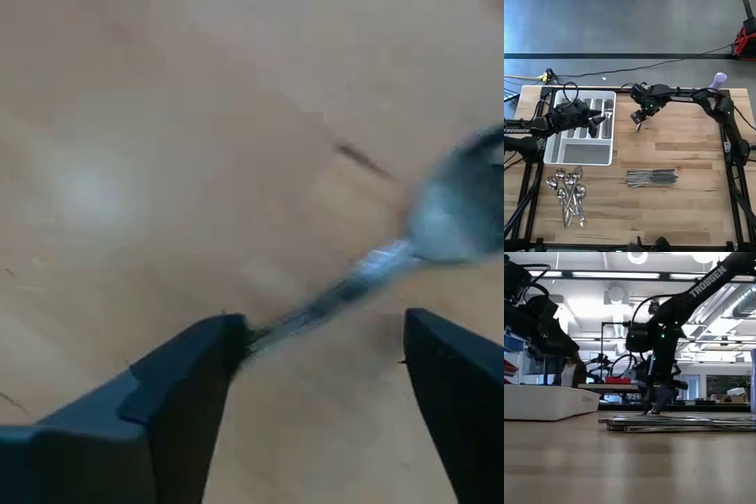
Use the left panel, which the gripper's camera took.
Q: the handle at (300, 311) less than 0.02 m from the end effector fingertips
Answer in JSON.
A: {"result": true}
